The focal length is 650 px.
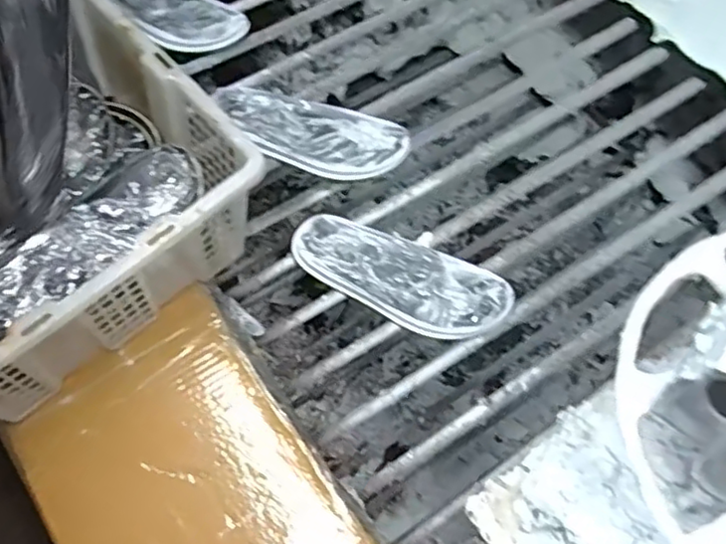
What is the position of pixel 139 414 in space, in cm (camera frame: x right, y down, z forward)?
(-22.2, 14.1, 62.5)

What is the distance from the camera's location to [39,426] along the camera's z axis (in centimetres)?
60.3

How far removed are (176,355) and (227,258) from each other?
115 mm

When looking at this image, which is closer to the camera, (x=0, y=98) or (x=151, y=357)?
(x=0, y=98)

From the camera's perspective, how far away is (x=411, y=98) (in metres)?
1.372

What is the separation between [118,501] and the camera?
58.6cm

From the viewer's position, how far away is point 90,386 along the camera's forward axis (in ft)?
2.065

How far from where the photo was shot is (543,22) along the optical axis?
102.3 centimetres

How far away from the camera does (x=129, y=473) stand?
0.599 m

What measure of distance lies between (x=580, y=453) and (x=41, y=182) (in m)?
0.510

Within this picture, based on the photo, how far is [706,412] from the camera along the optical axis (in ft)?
1.204

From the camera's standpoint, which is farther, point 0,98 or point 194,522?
point 194,522

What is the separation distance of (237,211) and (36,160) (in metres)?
0.187

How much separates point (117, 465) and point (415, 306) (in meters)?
0.355

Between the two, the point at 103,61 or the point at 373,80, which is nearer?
the point at 103,61

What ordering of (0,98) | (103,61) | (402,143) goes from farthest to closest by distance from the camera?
1. (402,143)
2. (103,61)
3. (0,98)

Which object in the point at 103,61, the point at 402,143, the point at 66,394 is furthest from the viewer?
the point at 402,143

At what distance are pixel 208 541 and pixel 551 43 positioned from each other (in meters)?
1.059

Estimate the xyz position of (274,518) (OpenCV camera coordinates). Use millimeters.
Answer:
(-82, 228, 587)

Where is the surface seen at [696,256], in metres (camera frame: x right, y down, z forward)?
(0.217, -0.010, 0.450)

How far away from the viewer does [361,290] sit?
738 millimetres

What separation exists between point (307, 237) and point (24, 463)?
14.77 inches

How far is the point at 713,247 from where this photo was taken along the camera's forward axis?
1.489 ft
